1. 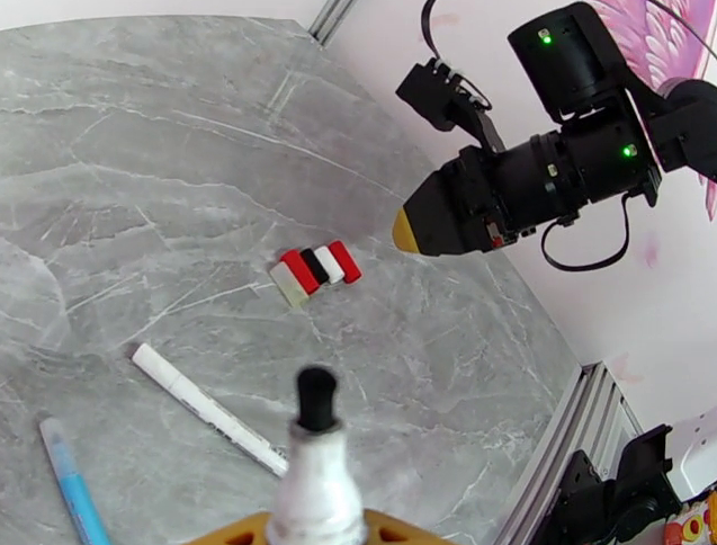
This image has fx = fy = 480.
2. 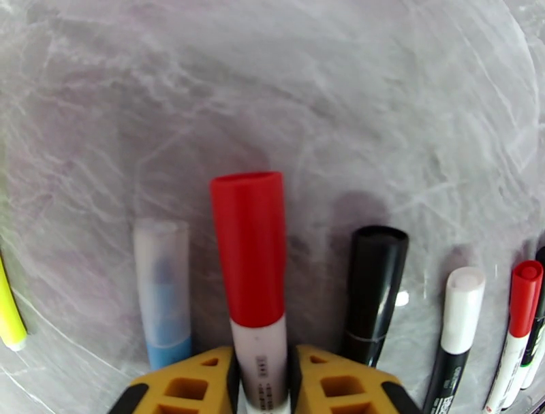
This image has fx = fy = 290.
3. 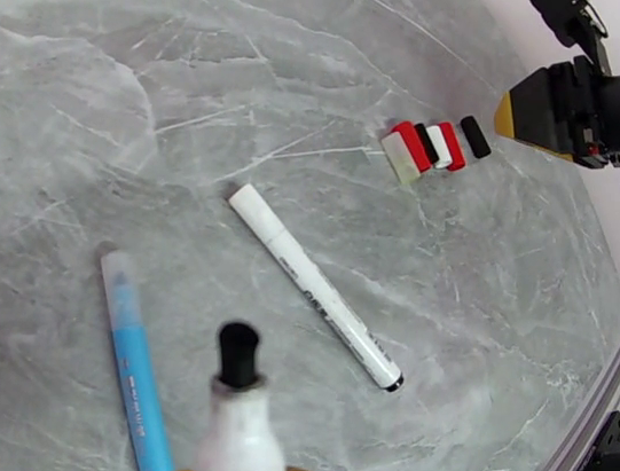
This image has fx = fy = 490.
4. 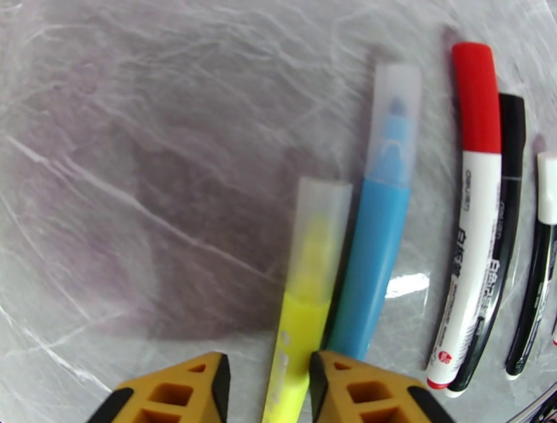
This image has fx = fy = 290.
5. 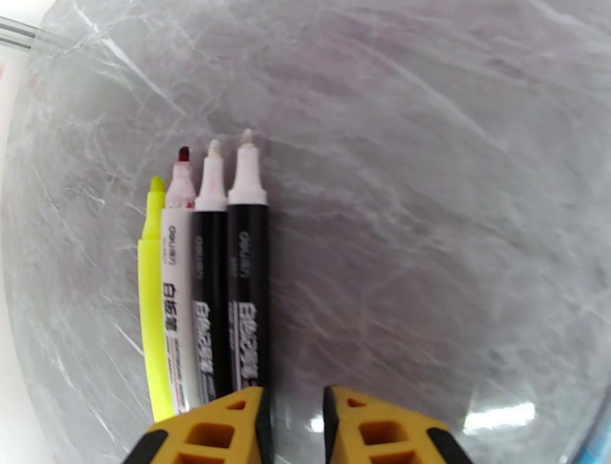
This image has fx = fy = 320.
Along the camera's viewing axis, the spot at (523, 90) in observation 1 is 62.5 cm out.
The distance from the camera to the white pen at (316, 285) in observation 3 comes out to 25.8 cm.
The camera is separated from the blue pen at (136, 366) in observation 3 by 19.6 cm.
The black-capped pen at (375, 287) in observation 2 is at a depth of 7.0 cm.
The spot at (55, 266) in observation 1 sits 27.5 cm from the camera.
